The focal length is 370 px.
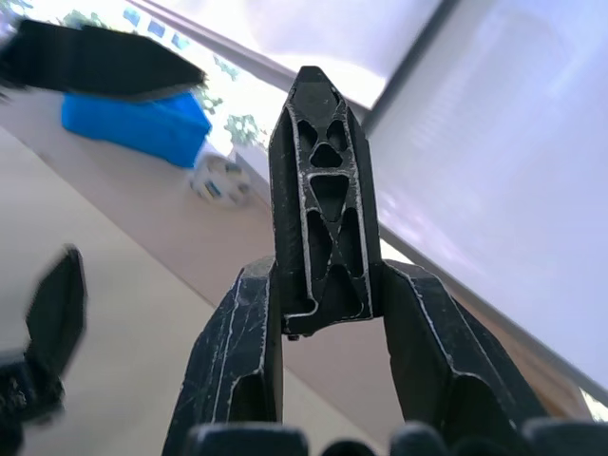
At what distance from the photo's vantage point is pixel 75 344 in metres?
0.179

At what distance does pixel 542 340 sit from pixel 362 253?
0.728m

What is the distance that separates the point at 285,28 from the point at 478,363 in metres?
0.975

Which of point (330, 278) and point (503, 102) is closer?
point (330, 278)

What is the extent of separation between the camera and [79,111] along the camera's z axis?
465 millimetres

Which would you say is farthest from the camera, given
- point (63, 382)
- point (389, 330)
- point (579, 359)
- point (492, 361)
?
point (579, 359)

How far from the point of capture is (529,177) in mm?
662

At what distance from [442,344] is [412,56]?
773mm

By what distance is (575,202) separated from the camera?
64.1cm

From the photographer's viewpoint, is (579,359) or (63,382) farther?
(579,359)

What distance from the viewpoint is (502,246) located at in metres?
0.671

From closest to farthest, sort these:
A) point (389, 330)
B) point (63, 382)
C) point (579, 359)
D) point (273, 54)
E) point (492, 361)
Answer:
point (492, 361)
point (389, 330)
point (63, 382)
point (579, 359)
point (273, 54)

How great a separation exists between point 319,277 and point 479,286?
68.3 centimetres

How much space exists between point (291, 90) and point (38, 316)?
15.0cm

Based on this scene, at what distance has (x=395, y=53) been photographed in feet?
2.634

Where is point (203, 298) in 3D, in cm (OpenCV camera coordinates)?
(-9.6, 7.1, 35.4)

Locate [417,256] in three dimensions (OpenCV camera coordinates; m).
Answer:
(0.215, 0.060, 0.704)

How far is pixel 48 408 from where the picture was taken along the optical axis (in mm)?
178

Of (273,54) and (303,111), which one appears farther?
(273,54)

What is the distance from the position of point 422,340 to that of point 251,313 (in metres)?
0.032

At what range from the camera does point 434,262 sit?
2.315 ft

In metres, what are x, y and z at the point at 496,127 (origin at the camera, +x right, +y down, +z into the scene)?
(0.356, -0.179, 0.683)

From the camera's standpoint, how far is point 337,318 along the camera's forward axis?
87mm
